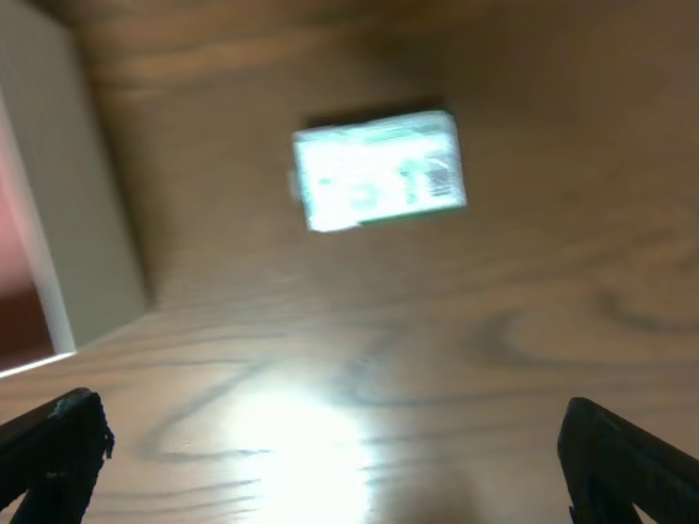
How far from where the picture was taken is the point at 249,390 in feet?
1.00

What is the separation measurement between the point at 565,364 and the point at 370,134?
7.42 inches

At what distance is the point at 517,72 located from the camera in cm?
28.8

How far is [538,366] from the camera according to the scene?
30.4 centimetres

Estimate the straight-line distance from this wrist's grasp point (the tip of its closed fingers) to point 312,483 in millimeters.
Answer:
245

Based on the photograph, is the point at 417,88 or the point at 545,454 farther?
the point at 545,454

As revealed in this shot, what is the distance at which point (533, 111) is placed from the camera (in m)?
0.29

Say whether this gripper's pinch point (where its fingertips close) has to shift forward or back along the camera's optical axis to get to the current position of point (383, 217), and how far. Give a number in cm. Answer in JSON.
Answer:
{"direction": "forward", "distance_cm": 17.7}

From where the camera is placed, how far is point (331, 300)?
0.30 metres

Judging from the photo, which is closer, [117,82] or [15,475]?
[15,475]

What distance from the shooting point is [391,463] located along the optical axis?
0.31 m

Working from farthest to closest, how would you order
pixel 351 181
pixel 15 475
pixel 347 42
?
pixel 347 42, pixel 351 181, pixel 15 475

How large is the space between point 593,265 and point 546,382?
0.258 feet

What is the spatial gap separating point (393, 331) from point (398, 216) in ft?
0.25

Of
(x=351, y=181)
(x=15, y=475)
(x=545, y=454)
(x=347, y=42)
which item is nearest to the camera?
(x=15, y=475)

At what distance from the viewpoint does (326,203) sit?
0.27 metres

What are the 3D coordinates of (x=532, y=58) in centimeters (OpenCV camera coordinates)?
(11.0, -12.2, 28.8)

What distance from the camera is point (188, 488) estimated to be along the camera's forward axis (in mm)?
313

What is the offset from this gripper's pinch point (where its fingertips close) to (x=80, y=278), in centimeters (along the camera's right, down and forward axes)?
(-13.2, -2.6, 13.8)

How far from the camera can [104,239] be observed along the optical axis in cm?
26.8

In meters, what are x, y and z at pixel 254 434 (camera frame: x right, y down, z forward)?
(-0.063, 0.114, 0.309)

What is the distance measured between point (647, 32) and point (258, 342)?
30.2 centimetres

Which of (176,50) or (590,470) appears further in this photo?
(176,50)

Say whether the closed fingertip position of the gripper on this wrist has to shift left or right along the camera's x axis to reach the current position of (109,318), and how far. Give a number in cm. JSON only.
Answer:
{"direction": "left", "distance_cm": 12.4}

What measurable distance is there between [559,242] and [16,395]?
1.212 ft

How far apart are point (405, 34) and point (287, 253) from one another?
152 millimetres

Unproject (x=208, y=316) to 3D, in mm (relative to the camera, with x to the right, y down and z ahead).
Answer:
(-91, 35, 302)
